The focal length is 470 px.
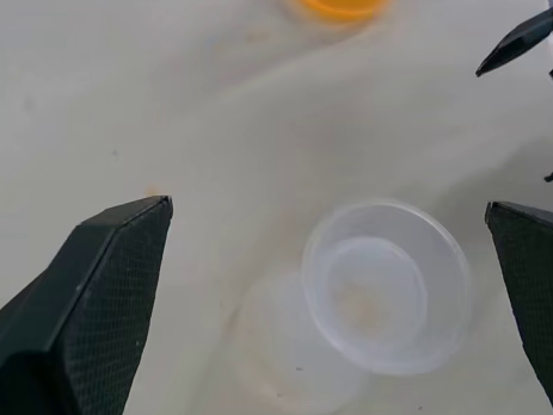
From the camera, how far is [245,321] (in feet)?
0.963

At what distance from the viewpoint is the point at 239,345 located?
0.289 meters

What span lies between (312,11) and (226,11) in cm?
7.2

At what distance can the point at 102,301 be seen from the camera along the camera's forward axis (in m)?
0.068

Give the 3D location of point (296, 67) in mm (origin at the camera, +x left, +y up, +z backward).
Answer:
(-16, 111, -368)

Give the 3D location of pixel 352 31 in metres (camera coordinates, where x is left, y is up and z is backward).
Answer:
(-0.064, 0.148, -0.385)

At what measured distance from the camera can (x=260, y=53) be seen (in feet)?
1.216

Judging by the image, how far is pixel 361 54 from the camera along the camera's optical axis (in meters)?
0.377

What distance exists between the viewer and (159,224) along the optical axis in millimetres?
98

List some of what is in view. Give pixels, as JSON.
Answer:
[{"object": "funnel", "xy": [388, 286]}]

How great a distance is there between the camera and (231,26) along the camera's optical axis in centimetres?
37.8

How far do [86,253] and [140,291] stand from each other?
1.7 cm

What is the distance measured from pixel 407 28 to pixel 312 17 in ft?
0.269

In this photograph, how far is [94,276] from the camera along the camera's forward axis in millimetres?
67
